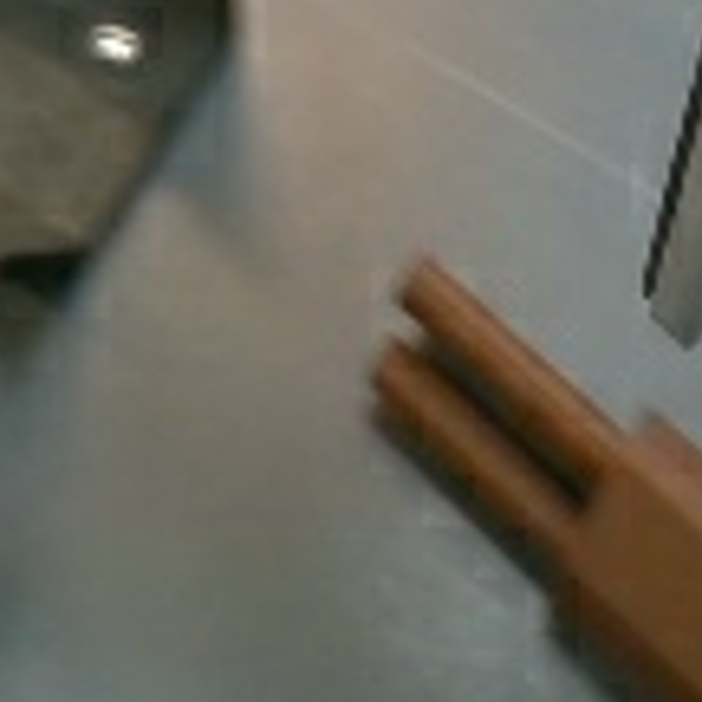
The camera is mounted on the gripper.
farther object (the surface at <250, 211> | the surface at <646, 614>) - The surface at <250, 211>.
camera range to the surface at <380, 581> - 25.2 centimetres.
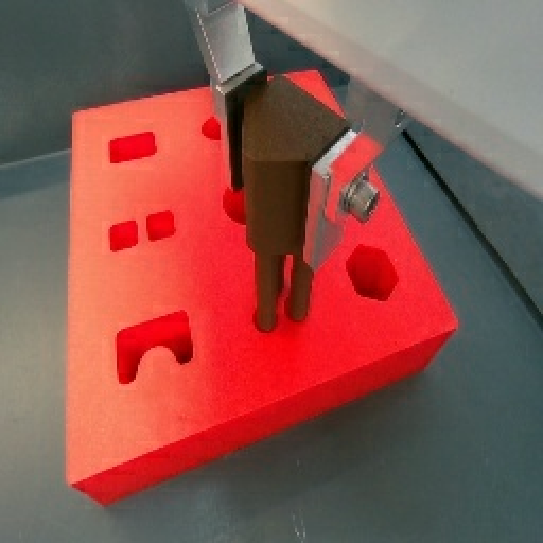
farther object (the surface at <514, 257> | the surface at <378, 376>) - The surface at <514, 257>.
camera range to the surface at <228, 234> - 22.8 centimetres.
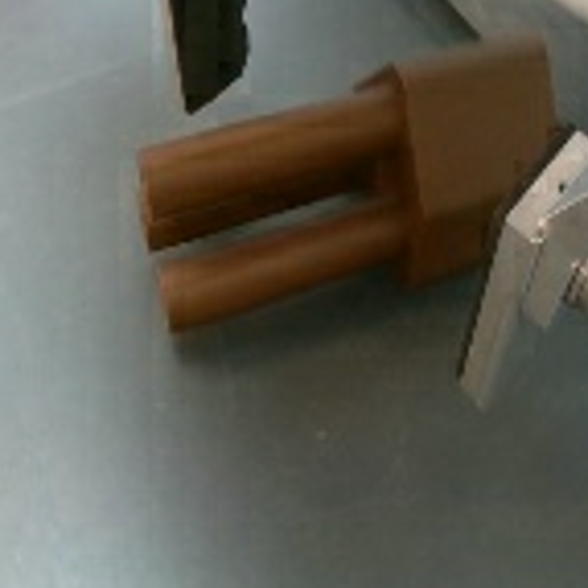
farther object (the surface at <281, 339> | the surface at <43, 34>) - The surface at <43, 34>.
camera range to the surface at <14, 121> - 18.9 centimetres.
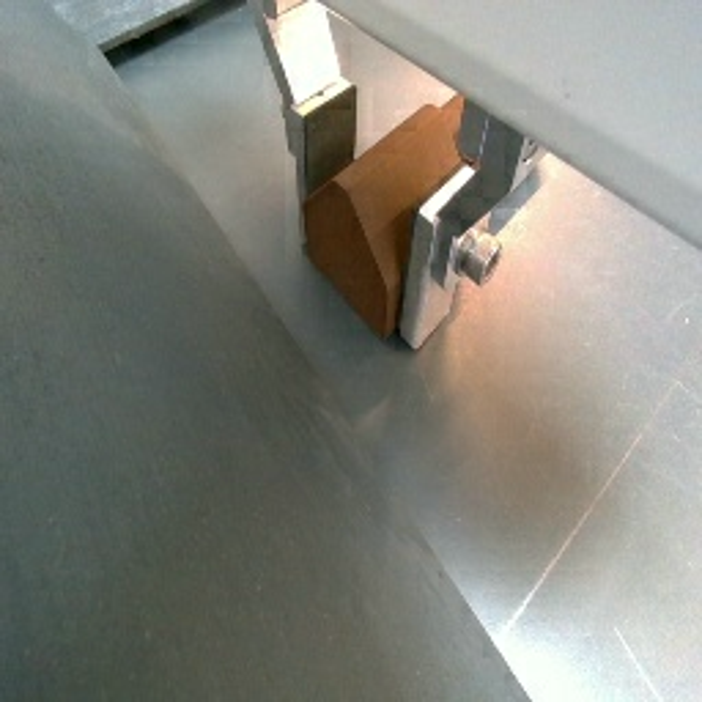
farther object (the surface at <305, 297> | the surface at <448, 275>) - The surface at <305, 297>.
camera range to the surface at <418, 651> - 7.7 centimetres.
